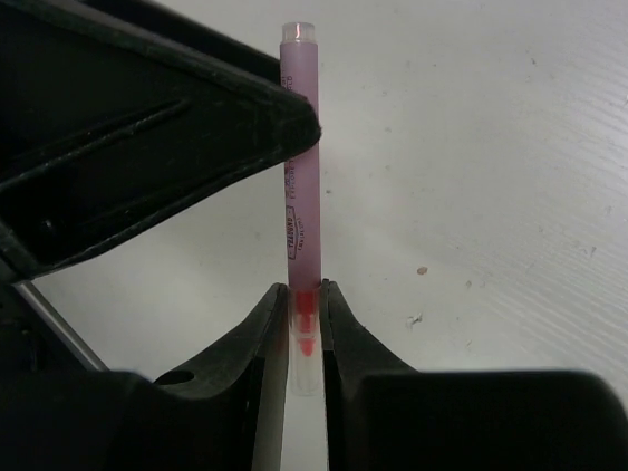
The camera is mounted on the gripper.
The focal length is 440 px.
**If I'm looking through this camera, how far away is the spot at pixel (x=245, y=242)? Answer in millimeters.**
286

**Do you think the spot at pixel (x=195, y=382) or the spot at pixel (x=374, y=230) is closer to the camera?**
spot at pixel (x=195, y=382)

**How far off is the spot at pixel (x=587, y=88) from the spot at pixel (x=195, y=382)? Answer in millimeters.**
210

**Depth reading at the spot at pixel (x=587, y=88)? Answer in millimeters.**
196

